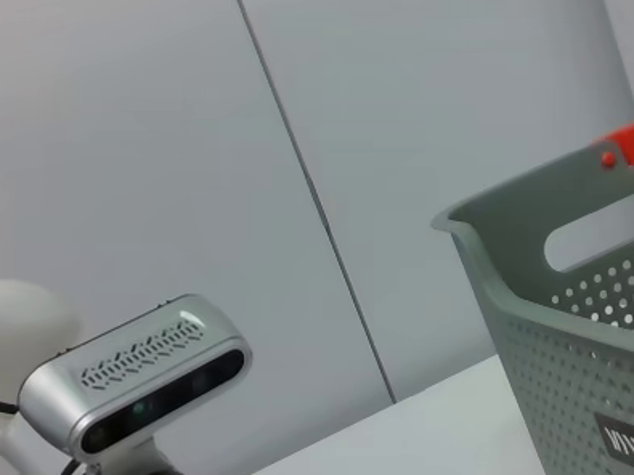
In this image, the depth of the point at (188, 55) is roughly 81.2 centimeters.
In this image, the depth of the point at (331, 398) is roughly 86.5 centimeters.
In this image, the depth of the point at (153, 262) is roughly 81.8 centimeters.
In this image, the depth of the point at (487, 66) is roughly 87.5 centimeters.
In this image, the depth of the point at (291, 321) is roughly 85.1 centimeters.
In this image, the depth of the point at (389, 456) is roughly 74.8 centimeters.
